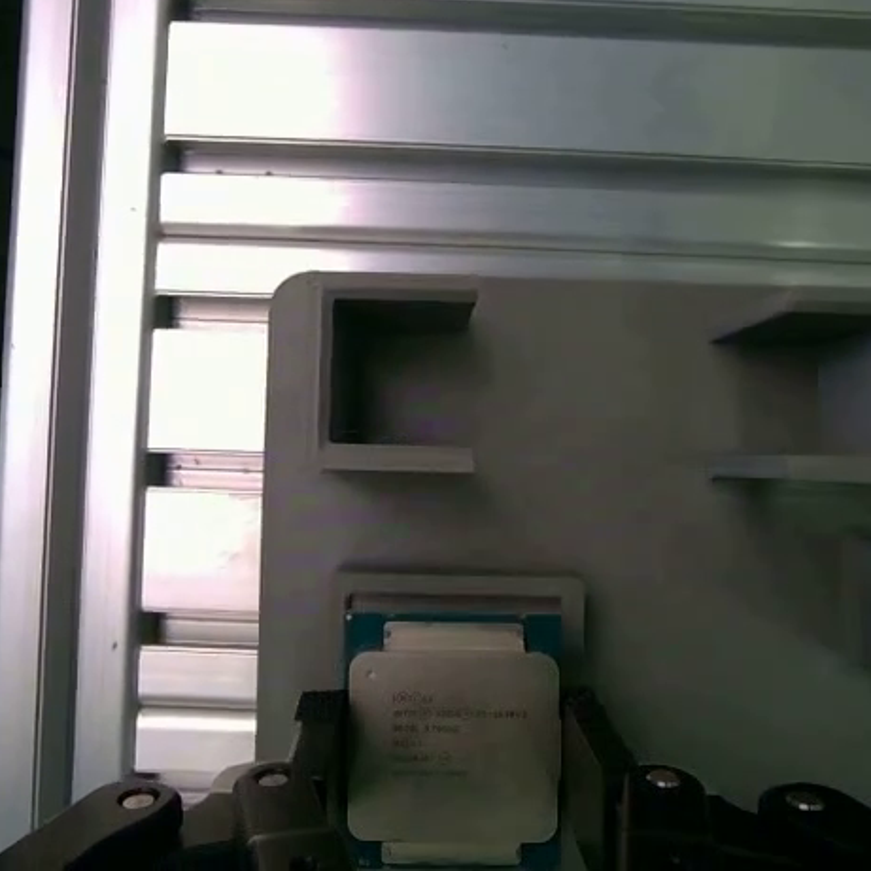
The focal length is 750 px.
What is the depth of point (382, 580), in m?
0.171
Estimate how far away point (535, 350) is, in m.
0.184
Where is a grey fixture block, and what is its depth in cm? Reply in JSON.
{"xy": [845, 380], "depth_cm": 17.1}
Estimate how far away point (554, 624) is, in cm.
16.1
